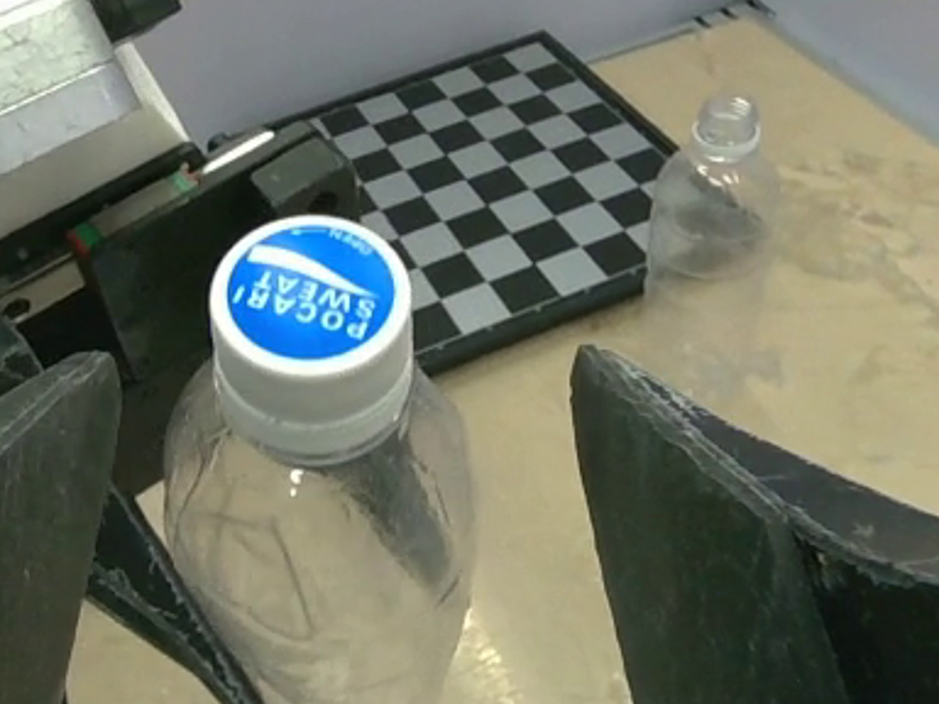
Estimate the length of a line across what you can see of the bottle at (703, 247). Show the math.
Physical size ~ 6.2 cm
Opposite edges: (649, 241), (771, 256)
Apparent size = sqrt((771 - 649)**2 + (256 - 241)**2) = 123 px
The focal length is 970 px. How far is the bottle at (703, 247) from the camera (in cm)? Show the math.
Depth = focal length * physical size / apparent size = 970 * 6.2 / 123 = 48.9 cm
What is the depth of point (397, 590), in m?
0.173
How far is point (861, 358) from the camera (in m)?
0.595
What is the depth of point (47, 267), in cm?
20.2
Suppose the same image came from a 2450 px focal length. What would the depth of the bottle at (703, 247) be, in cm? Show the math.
Depth = focal length * physical size / apparent size = 2450 * 6.2 / 123 = 123.5 cm
